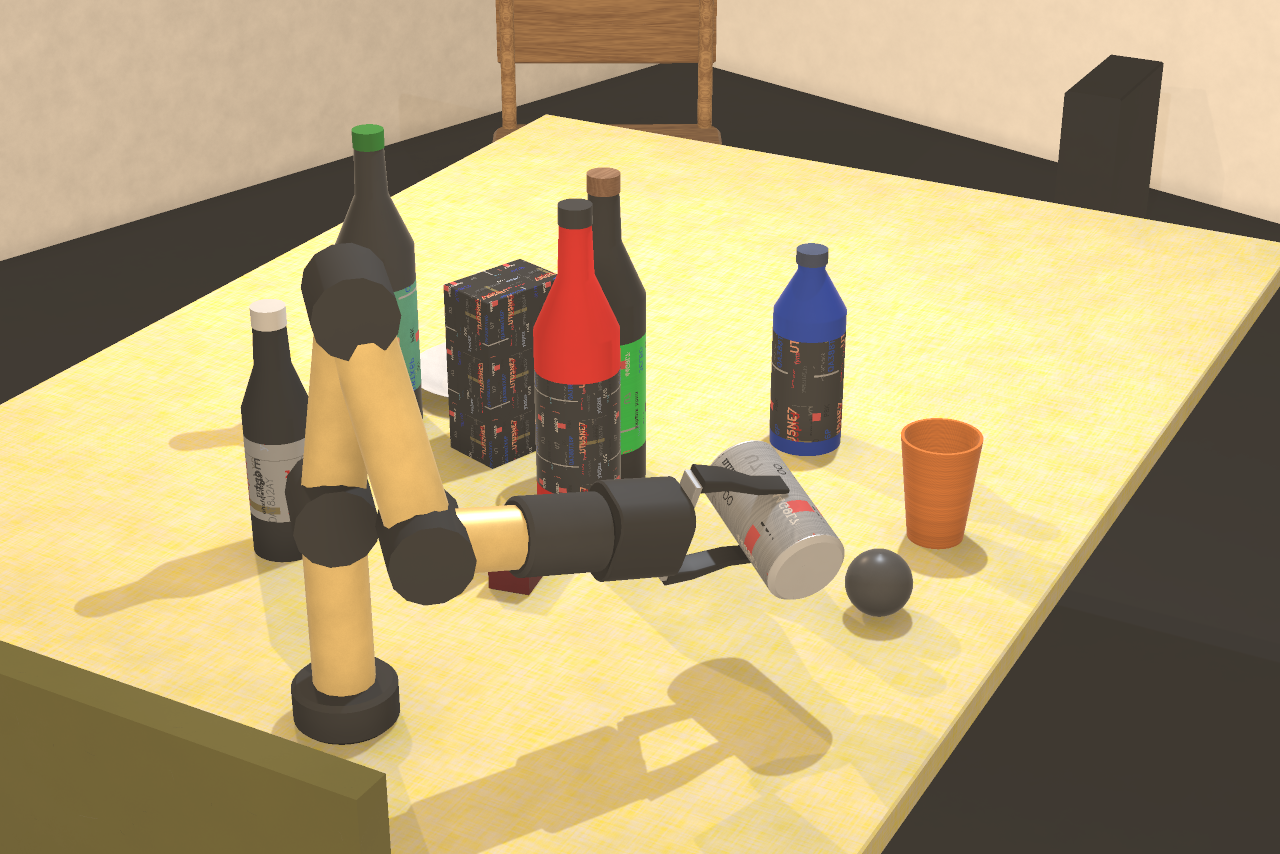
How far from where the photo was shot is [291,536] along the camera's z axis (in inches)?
71.50

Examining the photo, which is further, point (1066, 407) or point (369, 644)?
point (1066, 407)

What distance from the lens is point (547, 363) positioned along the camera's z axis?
1.802 metres

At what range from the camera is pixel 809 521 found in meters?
1.582

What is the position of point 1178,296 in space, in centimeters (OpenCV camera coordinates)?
(61.0, -14.8, 236.2)

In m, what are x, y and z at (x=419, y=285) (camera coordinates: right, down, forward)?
(-0.252, -0.162, 2.389)

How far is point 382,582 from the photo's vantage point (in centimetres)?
179.5

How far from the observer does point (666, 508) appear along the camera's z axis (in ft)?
5.057

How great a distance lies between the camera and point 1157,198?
5034 mm

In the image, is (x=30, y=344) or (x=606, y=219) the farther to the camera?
(x=30, y=344)

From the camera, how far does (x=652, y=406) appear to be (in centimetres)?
210.6

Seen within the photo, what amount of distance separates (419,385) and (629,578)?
1.840 feet

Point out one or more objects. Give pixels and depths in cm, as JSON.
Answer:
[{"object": "box", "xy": [493, 360], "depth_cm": 193.6}, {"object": "ball", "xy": [878, 582], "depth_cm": 171.2}]

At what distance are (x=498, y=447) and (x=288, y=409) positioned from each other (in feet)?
0.883

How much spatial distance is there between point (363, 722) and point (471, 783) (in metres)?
0.100

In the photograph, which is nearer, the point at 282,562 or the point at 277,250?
the point at 282,562

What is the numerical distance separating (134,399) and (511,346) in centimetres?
43.3

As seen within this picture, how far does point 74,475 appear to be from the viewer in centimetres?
197.1
